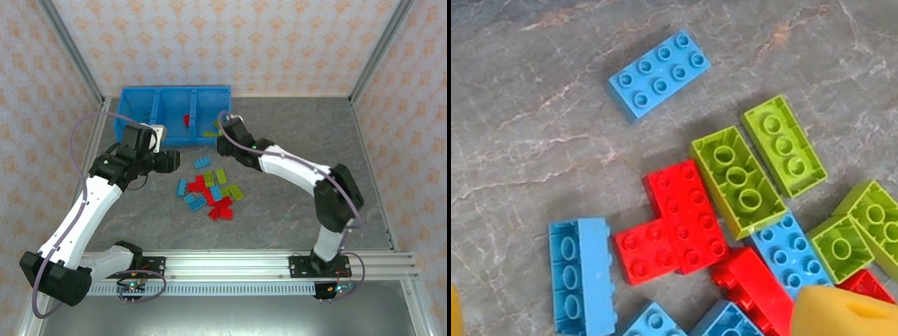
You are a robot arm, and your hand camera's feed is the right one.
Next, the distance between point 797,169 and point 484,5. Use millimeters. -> 238
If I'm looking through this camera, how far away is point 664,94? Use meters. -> 0.33
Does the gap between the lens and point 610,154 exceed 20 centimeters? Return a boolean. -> true
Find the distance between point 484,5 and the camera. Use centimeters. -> 32
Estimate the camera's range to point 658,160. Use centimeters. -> 34
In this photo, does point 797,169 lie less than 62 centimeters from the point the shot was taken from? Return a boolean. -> true
